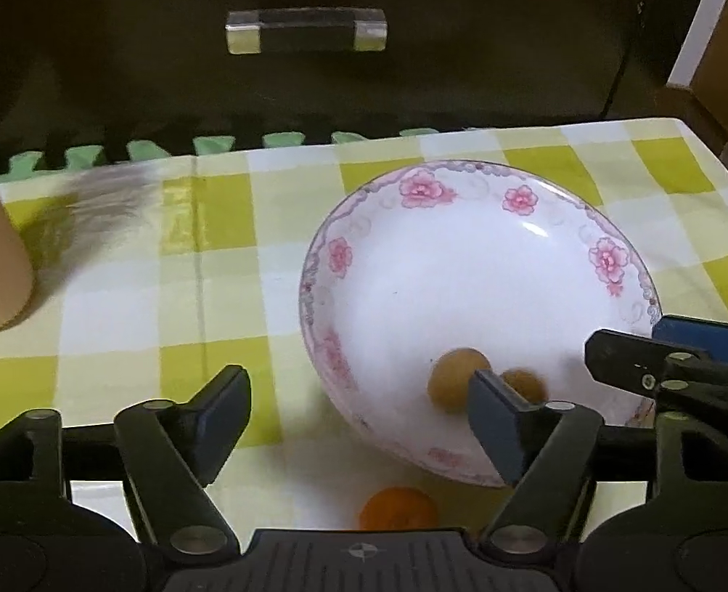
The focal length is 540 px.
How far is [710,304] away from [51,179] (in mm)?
433

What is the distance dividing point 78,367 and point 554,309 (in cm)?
24.9

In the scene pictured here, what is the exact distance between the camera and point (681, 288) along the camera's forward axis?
0.301 meters

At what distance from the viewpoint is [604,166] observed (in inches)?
13.80

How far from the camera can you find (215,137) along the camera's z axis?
1.109 feet

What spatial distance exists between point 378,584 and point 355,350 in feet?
0.645

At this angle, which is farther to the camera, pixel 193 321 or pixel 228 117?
pixel 228 117

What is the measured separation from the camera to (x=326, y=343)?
0.787 feet

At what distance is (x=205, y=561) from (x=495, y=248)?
0.263 m

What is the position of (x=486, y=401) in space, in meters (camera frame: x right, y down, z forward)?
(0.030, 0.026, 0.130)

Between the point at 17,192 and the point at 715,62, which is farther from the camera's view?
the point at 715,62

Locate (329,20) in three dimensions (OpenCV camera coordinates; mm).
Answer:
(-19, -152, 273)

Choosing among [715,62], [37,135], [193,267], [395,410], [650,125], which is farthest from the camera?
[715,62]

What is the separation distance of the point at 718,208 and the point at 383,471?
12.05 inches

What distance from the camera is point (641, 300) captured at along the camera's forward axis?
25.9cm

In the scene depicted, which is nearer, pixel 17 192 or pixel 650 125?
pixel 17 192

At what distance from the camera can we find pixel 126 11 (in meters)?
0.257

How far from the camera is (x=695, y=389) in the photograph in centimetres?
11.8

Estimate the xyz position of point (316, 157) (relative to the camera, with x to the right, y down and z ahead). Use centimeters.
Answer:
(-3.0, -8.8, 33.6)

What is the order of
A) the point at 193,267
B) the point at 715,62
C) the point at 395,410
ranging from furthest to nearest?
the point at 715,62, the point at 193,267, the point at 395,410

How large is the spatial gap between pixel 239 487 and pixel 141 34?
0.251 metres

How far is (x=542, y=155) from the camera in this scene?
0.351 meters

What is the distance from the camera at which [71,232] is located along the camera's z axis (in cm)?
28.7
